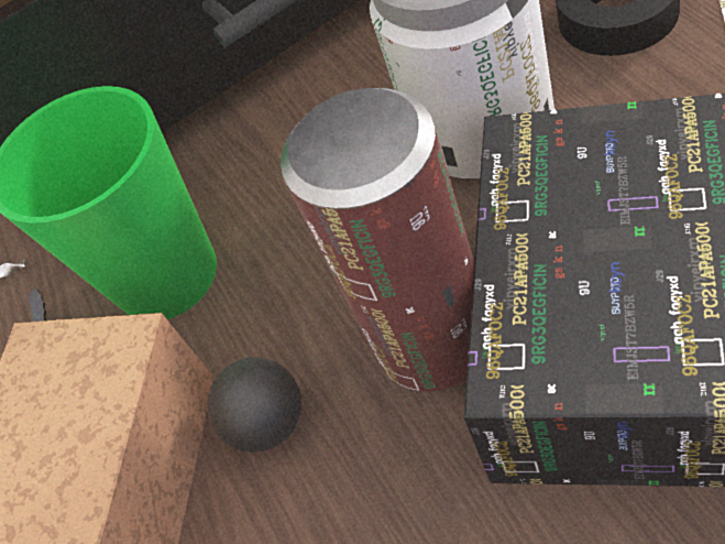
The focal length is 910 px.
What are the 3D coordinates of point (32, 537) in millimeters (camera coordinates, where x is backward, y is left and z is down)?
(-333, 120, 97)

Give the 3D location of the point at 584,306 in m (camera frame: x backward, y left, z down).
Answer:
(-0.323, -0.079, 0.012)

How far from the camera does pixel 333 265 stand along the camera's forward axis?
0.32 metres

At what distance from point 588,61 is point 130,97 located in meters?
0.24

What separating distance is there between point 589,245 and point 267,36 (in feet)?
0.83

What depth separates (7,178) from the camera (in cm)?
40.5

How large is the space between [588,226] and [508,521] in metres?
0.12

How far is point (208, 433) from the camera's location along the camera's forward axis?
1.335 ft

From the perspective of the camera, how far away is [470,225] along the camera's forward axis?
43.4 cm

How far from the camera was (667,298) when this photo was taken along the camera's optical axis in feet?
1.04

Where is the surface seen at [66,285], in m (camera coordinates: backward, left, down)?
(-0.484, 0.157, 0.007)

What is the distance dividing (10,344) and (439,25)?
0.742 ft

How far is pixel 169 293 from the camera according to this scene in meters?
0.43

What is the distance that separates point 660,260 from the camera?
32.5 centimetres

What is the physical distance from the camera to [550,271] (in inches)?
13.20

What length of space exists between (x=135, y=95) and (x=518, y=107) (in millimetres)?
172

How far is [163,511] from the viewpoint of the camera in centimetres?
36.9
